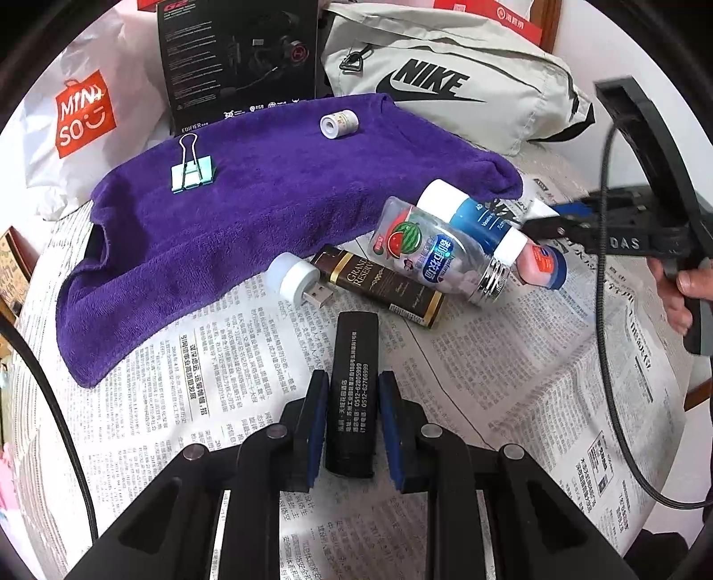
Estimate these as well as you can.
(1) Which of the two, the pink tube near (542, 263) or the green binder clip near (193, 174), is further from the camera? Answer in a sentence.
Solution: The farther one is the green binder clip.
(2) Can you tell how far the spot at (308, 136) is from the camera in inches? Tell me briefly.
Solution: 10.1 in.
(3) Is it the case that the newspaper near (513, 379) is closer to the camera than the small white roll near (340, 123)? True or false?
Solution: true
(4) Depth to the watermelon label near (439, 254), please. (in inches) Tell me briefly.
Solution: About 5.5 in from the camera.
